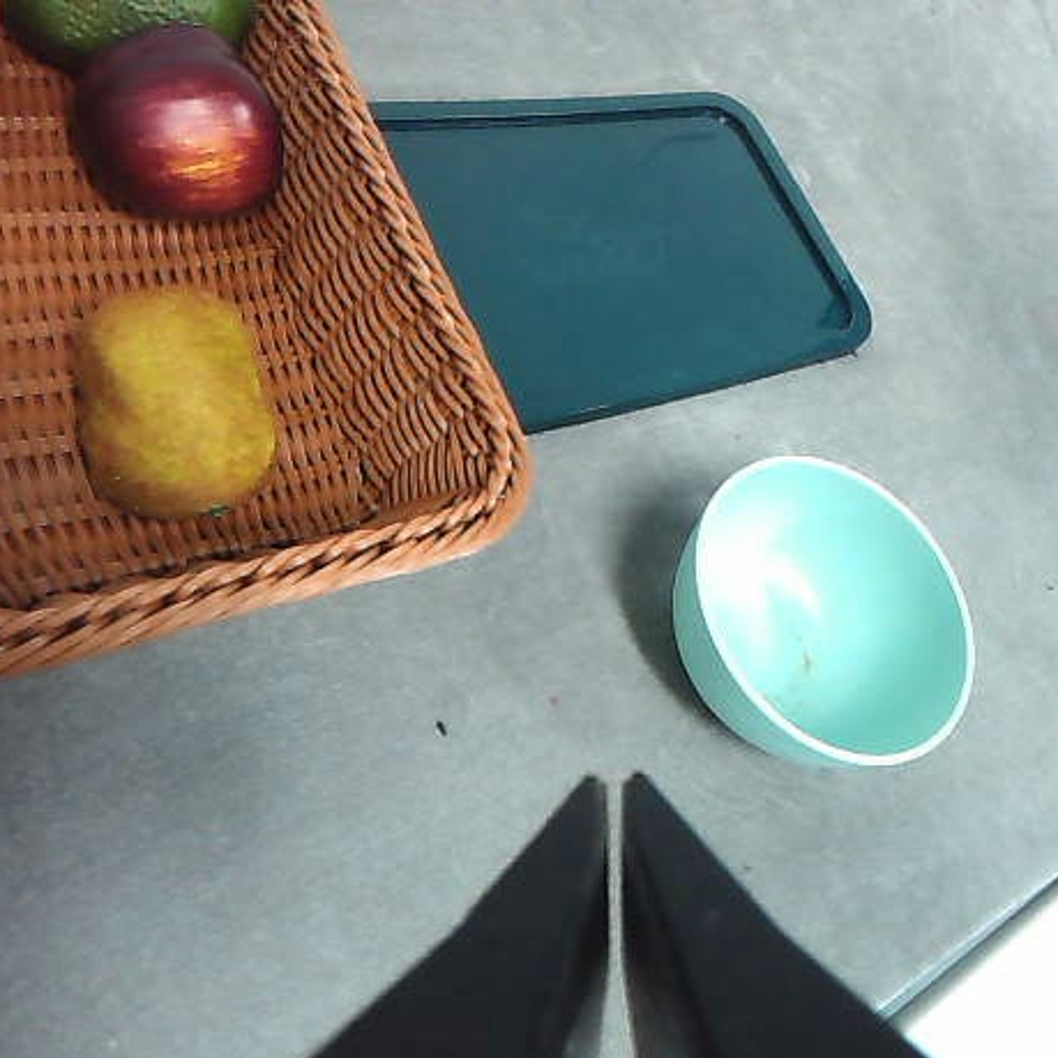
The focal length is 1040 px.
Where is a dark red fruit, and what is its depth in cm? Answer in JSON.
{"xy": [180, 118], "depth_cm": 33.4}
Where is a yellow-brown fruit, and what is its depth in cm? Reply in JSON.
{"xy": [176, 404], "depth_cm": 29.4}
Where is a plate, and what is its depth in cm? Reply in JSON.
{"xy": [611, 243], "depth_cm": 48.3}
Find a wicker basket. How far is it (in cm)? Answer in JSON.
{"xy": [1, 579], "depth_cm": 30.2}
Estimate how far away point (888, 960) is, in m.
0.39
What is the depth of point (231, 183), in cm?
35.0
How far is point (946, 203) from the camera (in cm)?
62.7
